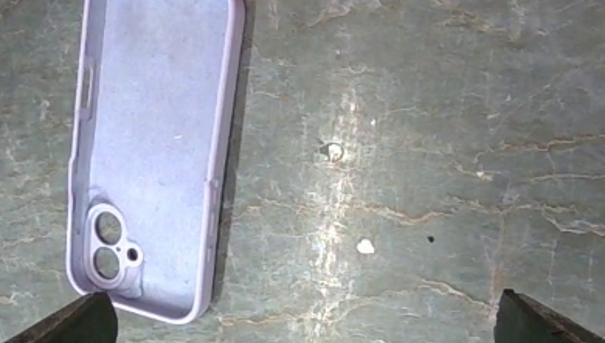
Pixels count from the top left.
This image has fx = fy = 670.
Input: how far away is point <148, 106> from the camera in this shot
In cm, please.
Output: 30.6 cm
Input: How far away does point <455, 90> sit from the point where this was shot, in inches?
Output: 10.0 in
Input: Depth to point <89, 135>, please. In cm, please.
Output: 32.1 cm
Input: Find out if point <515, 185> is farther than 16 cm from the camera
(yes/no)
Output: yes
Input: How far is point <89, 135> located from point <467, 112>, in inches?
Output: 7.0 in
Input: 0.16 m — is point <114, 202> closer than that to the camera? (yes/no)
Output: no
